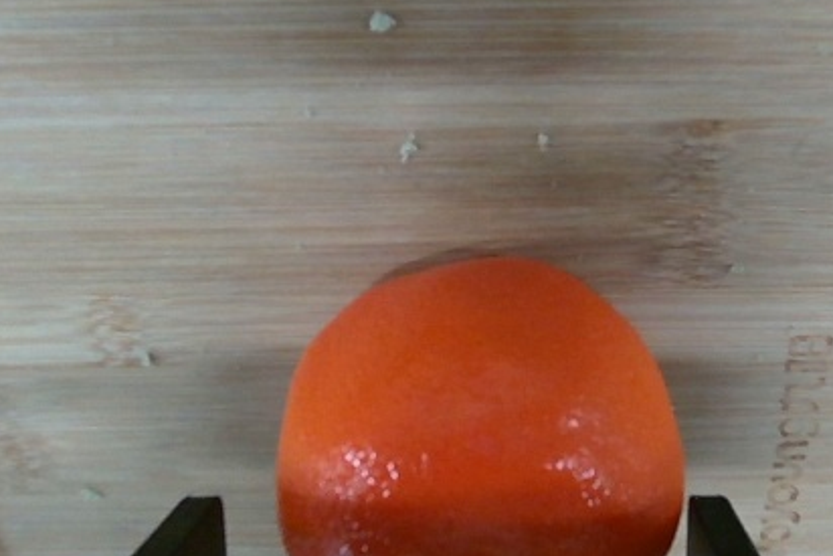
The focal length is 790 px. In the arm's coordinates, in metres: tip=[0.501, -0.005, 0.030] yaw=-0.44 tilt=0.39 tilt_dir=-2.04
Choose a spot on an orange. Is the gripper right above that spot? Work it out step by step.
Orange: at (482, 466)
Where the gripper would land: (458, 513)
Offset right in the picture ≈ 0.008 m
Offset up in the picture ≈ 0.042 m
Picture right, in the arm's axes = (cos(yaw), sin(yaw)) = (cos(-0.44), sin(-0.44)) = (0.905, -0.426)
Picture up, in the arm's axes = (-sin(yaw), cos(yaw)) = (0.426, 0.905)
Move = offset right × picture right + offset up × picture up = 0.008 × (0.905, -0.426) + 0.042 × (0.426, 0.905) = (0.025, 0.035) m
Target = tip + move = (0.501, -0.005) + (0.025, 0.035) = (0.526, 0.030) m
Length of the move = √(0.025² + 0.035²) = 0.043 m
Lined up (within 0.02 m)? 0.043 ≥ 0.02, so no
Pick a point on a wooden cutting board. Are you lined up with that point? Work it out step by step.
Wooden cutting board: at (144, 148)
Where the gripper would land: (458, 513)
Offset right in the picture ≈ -0.058 m
Offset up in the picture ≈ 0.074 m
Picture right, in the arm's axes = (cos(yaw), sin(yaw)) = (cos(-0.44), sin(-0.44)) = (0.905, -0.426)
Picture up, in the arm's axes = (-sin(yaw), cos(yaw)) = (0.426, 0.905)
Move = offset right × picture right + offset up × picture up = -0.058 × (0.905, -0.426) + 0.074 × (0.426, 0.905) = (-0.021, 0.092) m
Target = tip + move = (0.501, -0.005) + (-0.021, 0.092) = (0.480, 0.087) m
Length of the move = √((-0.021)² + 0.092²) = 0.094 m
Lined up (within 0.02 m)? 0.094 ≥ 0.02, so no
